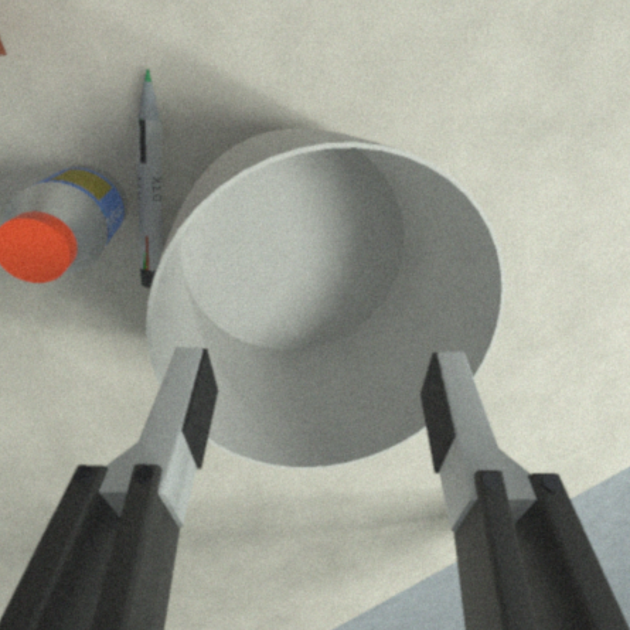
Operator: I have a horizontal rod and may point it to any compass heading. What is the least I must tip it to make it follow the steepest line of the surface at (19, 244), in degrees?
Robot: 0 deg
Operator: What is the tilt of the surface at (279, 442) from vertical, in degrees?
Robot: 0 deg
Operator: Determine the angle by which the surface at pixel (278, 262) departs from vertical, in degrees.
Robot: 90 deg
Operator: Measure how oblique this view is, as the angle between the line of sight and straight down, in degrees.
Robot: 29 deg
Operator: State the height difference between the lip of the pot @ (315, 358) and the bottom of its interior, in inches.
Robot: 5.0 inches
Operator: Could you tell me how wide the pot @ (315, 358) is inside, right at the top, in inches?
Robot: 6.9 inches
